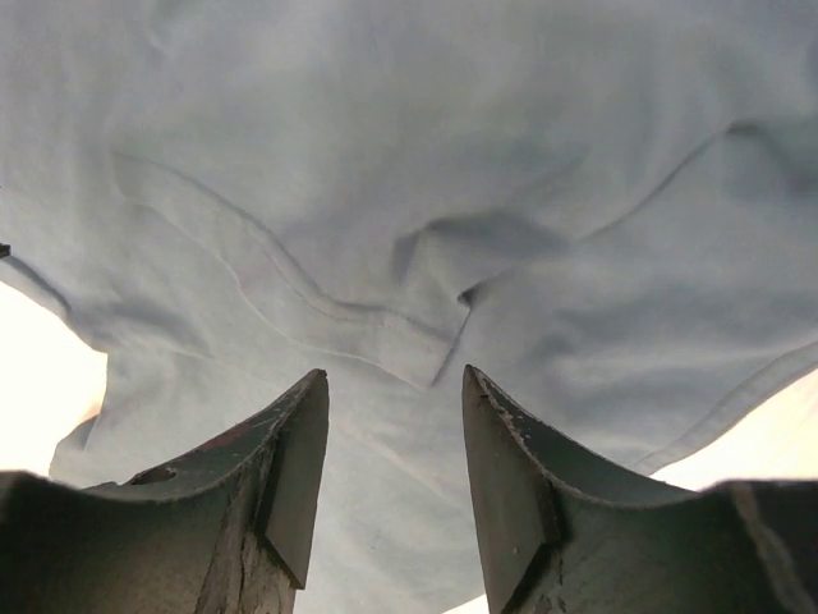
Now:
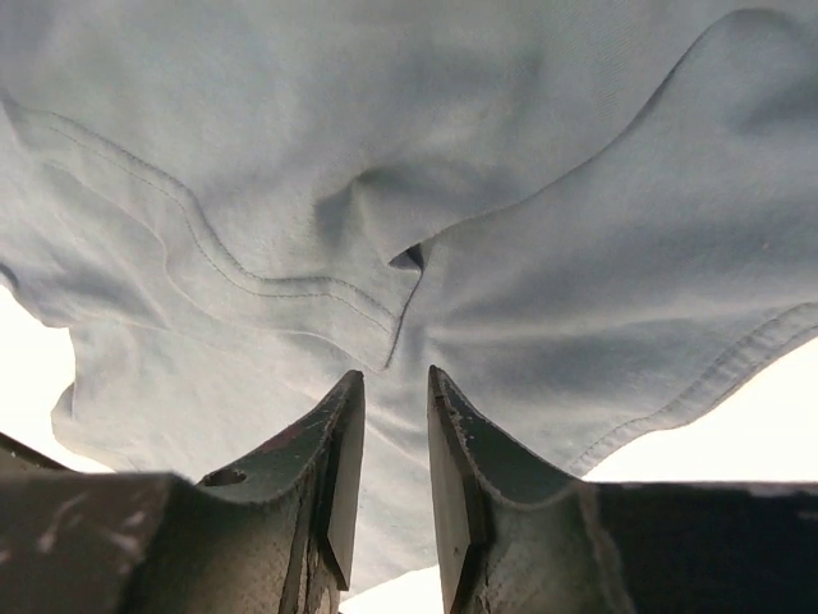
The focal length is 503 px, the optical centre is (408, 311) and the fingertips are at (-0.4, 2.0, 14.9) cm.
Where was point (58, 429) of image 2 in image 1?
[58, 461]
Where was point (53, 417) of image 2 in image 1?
[58, 448]
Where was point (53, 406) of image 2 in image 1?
[63, 437]
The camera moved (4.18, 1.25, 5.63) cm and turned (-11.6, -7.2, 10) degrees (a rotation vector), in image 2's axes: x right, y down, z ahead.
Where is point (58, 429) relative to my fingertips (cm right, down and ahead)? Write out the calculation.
In image 1: (58, 461)
Lens distortion: small
With the camera's turn undone = (58, 461) rotated by (11.6, 7.2, -10) degrees = (176, 395)
Shift in x = 176 - 58 = 118 px
Pixels from centre = 176 - 408 = -232 px
Depth = (focal length * move right - pixels from centre * move ahead) / shift = (503 * 4.18 - (-232) * 5.63) / 118 = (2102.54 - (-1306.16)) / 118 = 3408.7 / 118 = 28.9 cm
Right of the camera: about -20.5 cm
Down from the camera: about 6.9 cm
Offset = (right, down, depth) - fingertips = (-20.5, 6.9, 28.9) - (-0.4, 2.0, 14.9) = (-20.1, 4.9, 14.0) cm
Is that point where the fingertips would close? no
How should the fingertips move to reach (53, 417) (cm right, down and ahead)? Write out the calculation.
In image 1: (58, 448)
Lens distortion: small
With the camera's turn undone = (58, 448) rotated by (11.6, 7.2, -10) degrees = (173, 384)
Shift in x = 173 - 53 = 120 px
Pixels from centre = 173 - 408 = -235 px
Depth = (focal length * move right - pixels from centre * move ahead) / shift = (503 * 4.18 - (-235) * 5.63) / 120 = (2102.54 - (-1323.05)) / 120 = 3425.59 / 120 = 28.5 cm
Right of the camera: about -20.5 cm
Down from the camera: about 6.1 cm
Offset = (right, down, depth) - fingertips = (-20.5, 6.1, 28.5) - (-0.4, 2.0, 14.9) = (-20.1, 4.1, 13.6) cm
Is that point where the fingertips would close? no
